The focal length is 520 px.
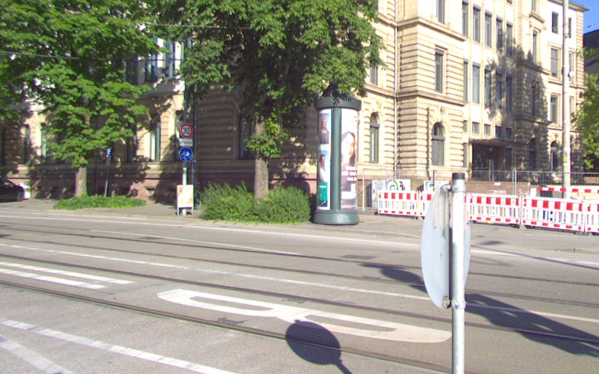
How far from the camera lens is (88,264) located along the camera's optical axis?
32.0ft

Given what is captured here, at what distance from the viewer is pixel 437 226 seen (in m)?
18.8

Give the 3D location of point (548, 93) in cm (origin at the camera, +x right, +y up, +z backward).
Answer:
(2416, 881, -4817)

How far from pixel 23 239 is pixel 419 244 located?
33.3ft

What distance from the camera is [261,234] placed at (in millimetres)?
16322

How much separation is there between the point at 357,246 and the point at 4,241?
8.62 meters

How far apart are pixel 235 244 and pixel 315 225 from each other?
6.11 meters

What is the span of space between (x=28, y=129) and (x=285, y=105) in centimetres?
2986

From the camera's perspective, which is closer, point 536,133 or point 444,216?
point 444,216

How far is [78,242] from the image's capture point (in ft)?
44.4

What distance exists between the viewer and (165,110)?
32.5m

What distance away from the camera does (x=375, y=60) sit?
1978 cm

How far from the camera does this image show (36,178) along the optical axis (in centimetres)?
4053

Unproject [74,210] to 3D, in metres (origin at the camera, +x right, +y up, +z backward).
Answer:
(-10.57, -1.07, -26.62)

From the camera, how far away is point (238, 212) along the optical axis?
20.0 m

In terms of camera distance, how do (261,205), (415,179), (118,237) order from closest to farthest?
1. (118,237)
2. (261,205)
3. (415,179)

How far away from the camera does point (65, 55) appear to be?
25.3 m

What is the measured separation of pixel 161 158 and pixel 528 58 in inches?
1206

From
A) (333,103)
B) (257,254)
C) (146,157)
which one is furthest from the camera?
(146,157)

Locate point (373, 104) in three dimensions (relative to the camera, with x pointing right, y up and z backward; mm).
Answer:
(4469, 4799, -31089)

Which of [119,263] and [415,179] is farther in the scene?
[415,179]

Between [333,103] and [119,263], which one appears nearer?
[119,263]

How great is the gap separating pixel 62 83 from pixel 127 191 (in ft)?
34.7
